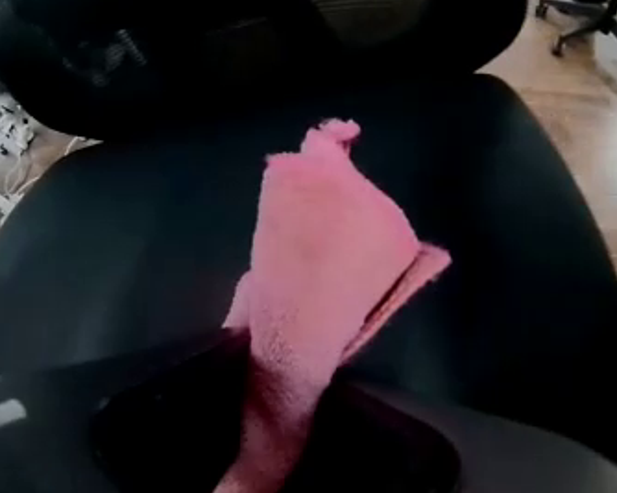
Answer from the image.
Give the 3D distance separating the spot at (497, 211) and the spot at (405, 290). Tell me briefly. Estimated: 5.5 cm.
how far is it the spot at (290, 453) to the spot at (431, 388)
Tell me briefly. Approximately 5.7 cm.
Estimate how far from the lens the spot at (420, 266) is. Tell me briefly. 10.2 cm from the camera.
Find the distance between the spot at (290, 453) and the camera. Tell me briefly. Close to 9.4 cm.
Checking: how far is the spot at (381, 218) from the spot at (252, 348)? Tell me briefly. About 6.3 cm.
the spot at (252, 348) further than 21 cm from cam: No.
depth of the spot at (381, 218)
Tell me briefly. 9.7 cm, roughly.
